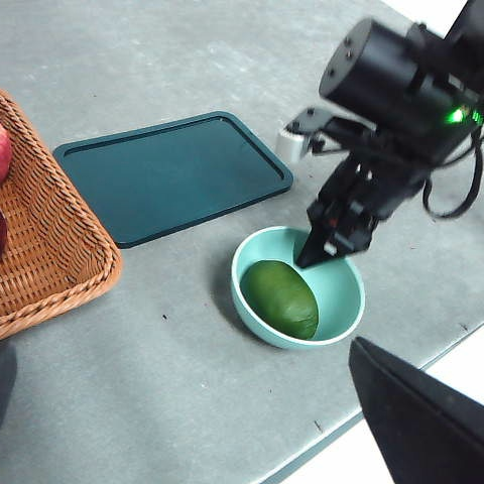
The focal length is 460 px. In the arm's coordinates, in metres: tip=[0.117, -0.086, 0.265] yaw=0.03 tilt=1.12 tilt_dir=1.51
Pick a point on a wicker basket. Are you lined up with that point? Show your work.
Wicker basket: pixel (97, 252)
Going straight down, the gripper lands: below the picture
Gap right in the picture: about -0.043 m
Gap up in the picture: about 0.196 m
Picture right, in the arm's axes = (cos(yaw), sin(yaw)) = (cos(0.03), sin(0.03)) = (1.000, 0.030)
Picture up, in the arm's axes = (-sin(yaw), cos(yaw)) = (-0.030, 1.000)
Move = gap right * picture right + gap up * picture up = -0.043 * (1.000, 0.030) + 0.196 * (-0.030, 1.000) = (-0.049, 0.195) m
New position = tip + move = (0.117, -0.086) + (-0.049, 0.195) = (0.068, 0.109) m
Distance to move = sqrt((-0.049)^2 + 0.195^2) = 0.201 m
Lined up (within 0.02 m)? 0.201 >= 0.02, so no
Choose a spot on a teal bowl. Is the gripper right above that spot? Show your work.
Teal bowl: pixel (349, 301)
Going straight down, the gripper lands: below the picture
Gap right in the picture: about 0.185 m
Gap up in the picture: about 0.180 m
Picture right, in the arm's axes = (cos(yaw), sin(yaw)) = (cos(0.03), sin(0.03)) = (1.000, 0.030)
Picture up, in the arm's axes = (-sin(yaw), cos(yaw)) = (-0.030, 1.000)
Move = gap right * picture right + gap up * picture up = 0.185 * (1.000, 0.030) + 0.180 * (-0.030, 1.000) = (0.180, 0.186) m
New position = tip + move = (0.117, -0.086) + (0.180, 0.186) = (0.297, 0.100) m
Distance to move = sqrt(0.180^2 + 0.186^2) = 0.259 m
Lined up (within 0.02 m)? 0.259 >= 0.02, so no
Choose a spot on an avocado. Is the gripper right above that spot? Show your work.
Avocado: pixel (279, 298)
Going straight down, the gripper lands: below the picture
Gap right in the picture: about 0.119 m
Gap up in the picture: about 0.175 m
Picture right, in the arm's axes = (cos(yaw), sin(yaw)) = (cos(0.03), sin(0.03)) = (1.000, 0.030)
Picture up, in the arm's axes = (-sin(yaw), cos(yaw)) = (-0.030, 1.000)
Move = gap right * picture right + gap up * picture up = 0.119 * (1.000, 0.030) + 0.175 * (-0.030, 1.000) = (0.114, 0.179) m
New position = tip + move = (0.117, -0.086) + (0.114, 0.179) = (0.231, 0.093) m
Distance to move = sqrt(0.114^2 + 0.179^2) = 0.212 m
Lined up (within 0.02 m)? 0.212 >= 0.02, so no
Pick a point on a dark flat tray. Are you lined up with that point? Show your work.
Dark flat tray: pixel (172, 171)
Going straight down, the gripper lands: below the picture
Gap right in the picture: about 0.027 m
Gap up in the picture: about 0.374 m
Picture right, in the arm's axes = (cos(yaw), sin(yaw)) = (cos(0.03), sin(0.03)) = (1.000, 0.030)
Picture up, in the arm's axes = (-sin(yaw), cos(yaw)) = (-0.030, 1.000)
Move = gap right * picture right + gap up * picture up = 0.027 * (1.000, 0.030) + 0.374 * (-0.030, 1.000) = (0.016, 0.375) m
New position = tip + move = (0.117, -0.086) + (0.016, 0.375) = (0.133, 0.289) m
Distance to move = sqrt(0.016^2 + 0.375^2) = 0.375 m
Lined up (within 0.02 m)? 0.375 >= 0.02, so no
